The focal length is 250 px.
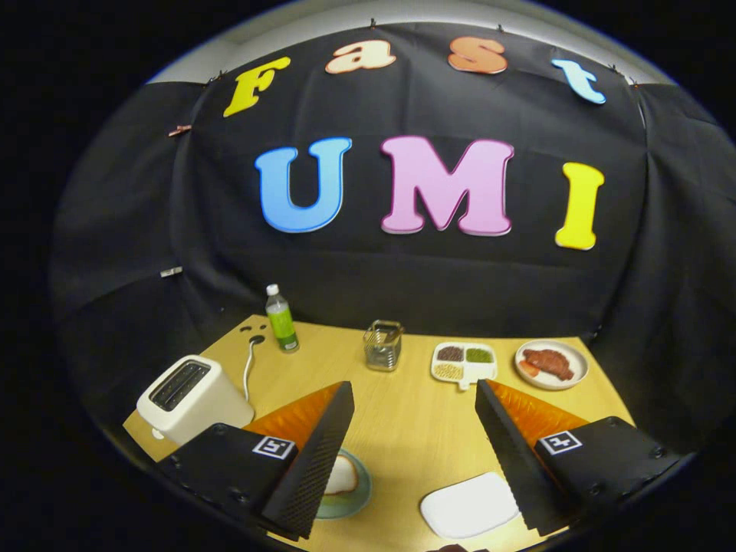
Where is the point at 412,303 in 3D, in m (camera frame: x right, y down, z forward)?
(0.133, 0.093, 0.739)

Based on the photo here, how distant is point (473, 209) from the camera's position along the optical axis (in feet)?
1.965

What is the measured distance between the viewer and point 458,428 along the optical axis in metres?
0.362

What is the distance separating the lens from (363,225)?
2.284ft

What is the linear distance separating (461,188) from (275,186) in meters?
0.560

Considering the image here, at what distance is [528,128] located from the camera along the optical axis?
18.56 inches

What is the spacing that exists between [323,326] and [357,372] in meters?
0.277

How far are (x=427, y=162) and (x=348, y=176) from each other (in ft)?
0.721

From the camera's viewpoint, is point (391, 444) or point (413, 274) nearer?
point (391, 444)

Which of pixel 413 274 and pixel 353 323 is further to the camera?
pixel 353 323

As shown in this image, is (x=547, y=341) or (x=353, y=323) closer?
(x=547, y=341)

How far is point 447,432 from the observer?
35.7 cm

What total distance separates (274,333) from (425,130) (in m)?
0.742

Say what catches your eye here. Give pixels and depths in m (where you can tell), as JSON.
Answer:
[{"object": "smooth white rounded-rectangle tray", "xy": [469, 504]}, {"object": "green-labelled bottle", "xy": [280, 319], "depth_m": 0.628}, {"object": "round greenish plate", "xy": [357, 494]}, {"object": "wire mesh holder", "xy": [384, 345]}]

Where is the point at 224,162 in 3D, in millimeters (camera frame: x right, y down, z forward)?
(-566, -479, 737)

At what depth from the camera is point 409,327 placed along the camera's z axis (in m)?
0.769

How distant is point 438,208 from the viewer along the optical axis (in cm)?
62.3

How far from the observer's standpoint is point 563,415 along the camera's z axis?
7.1cm
